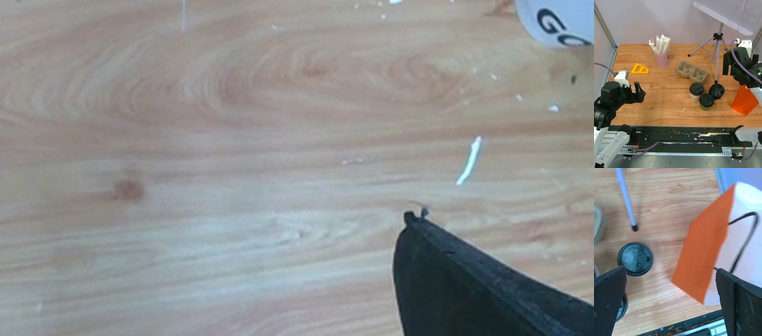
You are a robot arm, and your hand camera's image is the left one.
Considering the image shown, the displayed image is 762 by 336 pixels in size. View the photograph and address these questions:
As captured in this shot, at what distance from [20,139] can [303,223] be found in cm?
16.3

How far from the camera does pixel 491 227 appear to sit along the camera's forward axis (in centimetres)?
47.1

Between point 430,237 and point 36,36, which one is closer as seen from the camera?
point 430,237

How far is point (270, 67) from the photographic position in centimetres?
42.2

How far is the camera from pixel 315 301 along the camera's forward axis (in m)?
0.424

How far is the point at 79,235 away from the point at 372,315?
173 mm

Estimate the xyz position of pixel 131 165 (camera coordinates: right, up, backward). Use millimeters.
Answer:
(-89, 1, -388)

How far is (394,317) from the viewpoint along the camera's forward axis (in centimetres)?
44.2

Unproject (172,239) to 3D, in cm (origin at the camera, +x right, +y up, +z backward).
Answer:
(-6.8, -3.8, -39.4)

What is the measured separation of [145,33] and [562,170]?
0.905ft

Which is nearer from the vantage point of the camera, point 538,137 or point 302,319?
point 302,319

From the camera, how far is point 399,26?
0.456 m

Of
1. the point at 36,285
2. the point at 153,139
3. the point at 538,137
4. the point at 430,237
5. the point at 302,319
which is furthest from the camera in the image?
the point at 538,137

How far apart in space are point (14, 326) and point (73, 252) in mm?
47

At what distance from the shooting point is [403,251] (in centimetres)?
15.0

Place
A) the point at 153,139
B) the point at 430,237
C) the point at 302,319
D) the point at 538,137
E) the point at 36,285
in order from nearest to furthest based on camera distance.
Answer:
the point at 430,237 < the point at 36,285 < the point at 153,139 < the point at 302,319 < the point at 538,137

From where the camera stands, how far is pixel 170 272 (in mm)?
393

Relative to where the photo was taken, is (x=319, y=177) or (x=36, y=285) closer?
(x=36, y=285)

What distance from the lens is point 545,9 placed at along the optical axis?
464 millimetres

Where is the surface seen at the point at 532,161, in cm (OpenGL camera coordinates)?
(14.4, 0.4, -48.6)

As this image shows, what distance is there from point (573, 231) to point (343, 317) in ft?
0.541

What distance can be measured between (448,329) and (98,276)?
11.23 inches

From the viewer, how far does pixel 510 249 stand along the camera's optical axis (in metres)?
0.475
